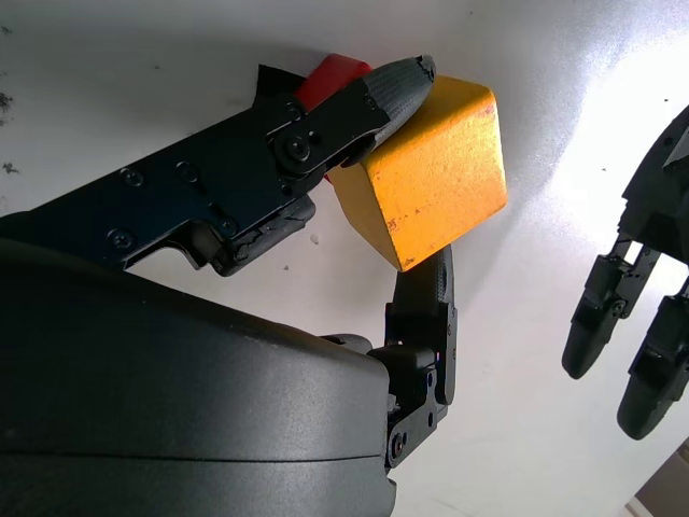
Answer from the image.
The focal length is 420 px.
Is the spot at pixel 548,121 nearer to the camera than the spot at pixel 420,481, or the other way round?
the spot at pixel 548,121

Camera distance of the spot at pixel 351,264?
about 276 mm

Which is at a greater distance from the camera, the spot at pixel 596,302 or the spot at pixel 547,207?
the spot at pixel 547,207

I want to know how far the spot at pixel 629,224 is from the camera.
about 236 mm

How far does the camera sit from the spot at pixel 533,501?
about 507 mm

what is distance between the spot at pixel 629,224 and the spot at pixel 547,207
about 68 mm

